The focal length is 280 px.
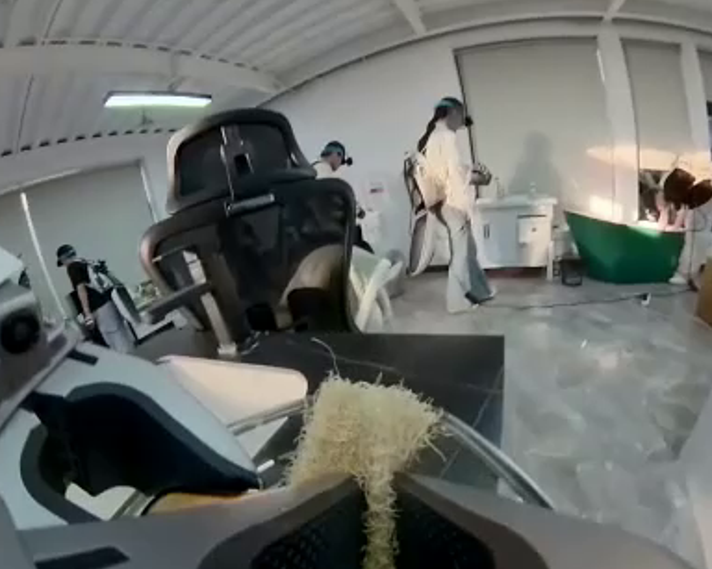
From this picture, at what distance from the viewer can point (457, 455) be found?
0.154m

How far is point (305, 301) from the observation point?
79.2cm

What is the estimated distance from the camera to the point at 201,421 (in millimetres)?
113

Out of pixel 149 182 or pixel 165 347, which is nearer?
pixel 165 347

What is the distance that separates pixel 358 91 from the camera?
3099 millimetres

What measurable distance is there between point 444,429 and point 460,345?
0.440 feet

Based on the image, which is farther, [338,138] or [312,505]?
[338,138]

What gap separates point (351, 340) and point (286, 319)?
0.450 meters

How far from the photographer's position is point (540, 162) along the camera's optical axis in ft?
8.341

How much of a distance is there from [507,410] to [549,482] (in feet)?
1.321

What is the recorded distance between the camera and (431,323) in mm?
2078

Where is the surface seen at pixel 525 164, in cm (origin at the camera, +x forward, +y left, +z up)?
(261.7, -174.2, 134.6)

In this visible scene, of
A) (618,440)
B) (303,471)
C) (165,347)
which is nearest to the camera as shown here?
(303,471)

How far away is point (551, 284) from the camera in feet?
7.421

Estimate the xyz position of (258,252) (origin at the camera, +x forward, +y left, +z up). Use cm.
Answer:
(66.7, 23.2, 7.8)

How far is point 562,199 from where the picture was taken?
2.524m

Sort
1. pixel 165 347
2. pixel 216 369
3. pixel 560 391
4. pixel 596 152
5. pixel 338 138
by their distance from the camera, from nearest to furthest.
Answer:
pixel 216 369
pixel 165 347
pixel 560 391
pixel 596 152
pixel 338 138

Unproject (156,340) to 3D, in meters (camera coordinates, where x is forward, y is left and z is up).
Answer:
(0.606, 0.487, -0.117)

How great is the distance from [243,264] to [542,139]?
3191 mm

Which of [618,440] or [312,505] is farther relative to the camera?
[618,440]

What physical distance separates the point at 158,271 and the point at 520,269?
290.2 cm

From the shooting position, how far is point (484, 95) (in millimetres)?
2591

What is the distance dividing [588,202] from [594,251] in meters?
0.723
